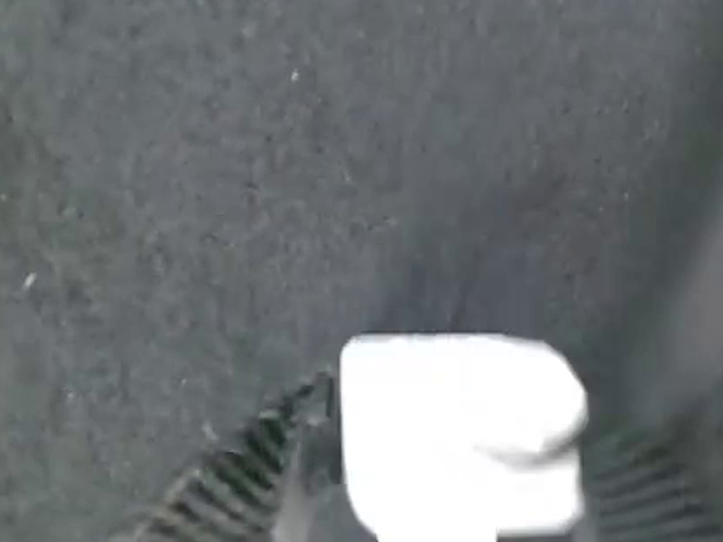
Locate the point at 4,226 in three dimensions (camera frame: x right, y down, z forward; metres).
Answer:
(-0.056, -0.007, 0.131)

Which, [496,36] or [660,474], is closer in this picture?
[660,474]

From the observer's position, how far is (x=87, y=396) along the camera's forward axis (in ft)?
0.454

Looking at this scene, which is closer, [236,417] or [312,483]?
[312,483]

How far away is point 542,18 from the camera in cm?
12.2

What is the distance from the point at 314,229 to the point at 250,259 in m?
0.012

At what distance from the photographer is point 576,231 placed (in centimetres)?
13.0

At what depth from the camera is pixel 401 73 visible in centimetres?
12.4

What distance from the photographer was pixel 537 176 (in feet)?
0.420

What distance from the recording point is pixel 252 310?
5.29 inches

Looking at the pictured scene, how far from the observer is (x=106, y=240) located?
132mm

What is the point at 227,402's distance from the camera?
139 mm

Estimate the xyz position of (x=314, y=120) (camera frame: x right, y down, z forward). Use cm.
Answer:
(-0.7, -2.4, 12.7)

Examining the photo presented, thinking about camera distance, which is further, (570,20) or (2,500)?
(2,500)

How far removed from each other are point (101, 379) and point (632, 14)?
0.104m

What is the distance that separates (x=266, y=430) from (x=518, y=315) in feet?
0.156

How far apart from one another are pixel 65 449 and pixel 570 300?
0.090 meters

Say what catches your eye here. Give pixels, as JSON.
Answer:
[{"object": "white connector", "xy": [460, 442]}]
